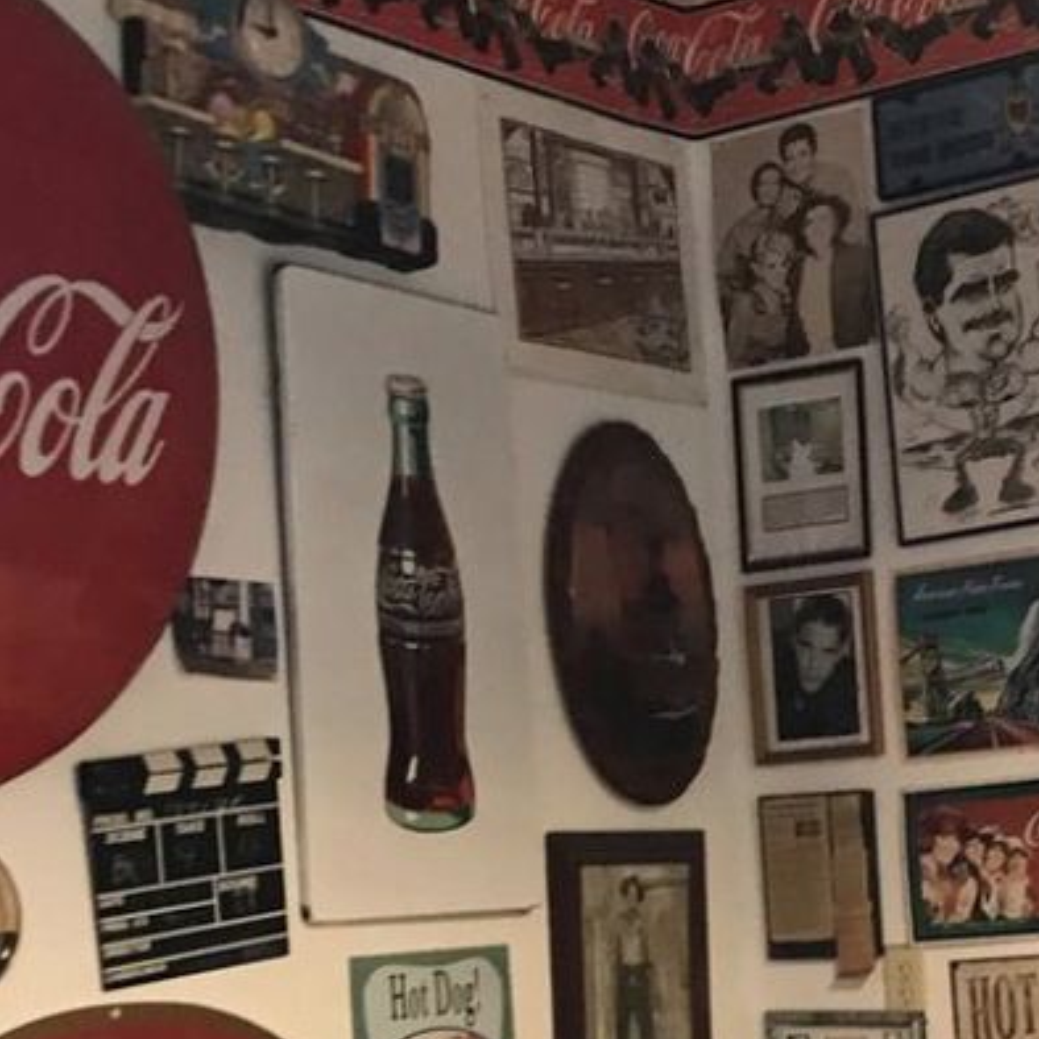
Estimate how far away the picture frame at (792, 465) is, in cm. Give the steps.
Opposite edges: (796, 367), (808, 566)
Real size ≈ 32.2 cm
Apparent size = √((808 - 796)² + (566 - 367)²) = 199 px
Focal length ≈ 2430 px
Depth = focal length × real size / apparent size = 2430 × 32.2 / 199 = 393.2 cm
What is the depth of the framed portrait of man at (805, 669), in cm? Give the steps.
Opposite edges: (812, 579), (812, 759)
Real size ≈ 29.1 cm
Apparent size = 759 - 579 = 180 px
Depth = focal length × real size / apparent size = 2430 × 29.1 / 180 = 392.9 cm
